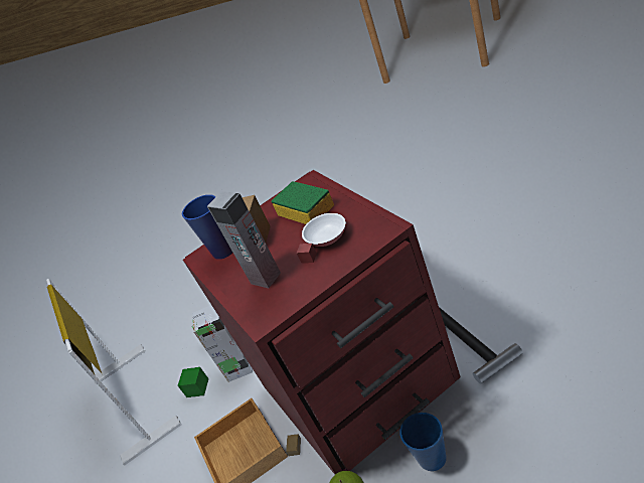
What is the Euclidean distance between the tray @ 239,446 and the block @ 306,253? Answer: 1.8 feet
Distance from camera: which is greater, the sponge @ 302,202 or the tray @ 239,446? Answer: the tray
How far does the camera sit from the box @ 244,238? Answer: 3.1 feet
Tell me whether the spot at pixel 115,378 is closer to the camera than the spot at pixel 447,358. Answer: no
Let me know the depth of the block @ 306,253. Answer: 3.4 feet
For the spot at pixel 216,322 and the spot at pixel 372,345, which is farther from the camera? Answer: the spot at pixel 216,322
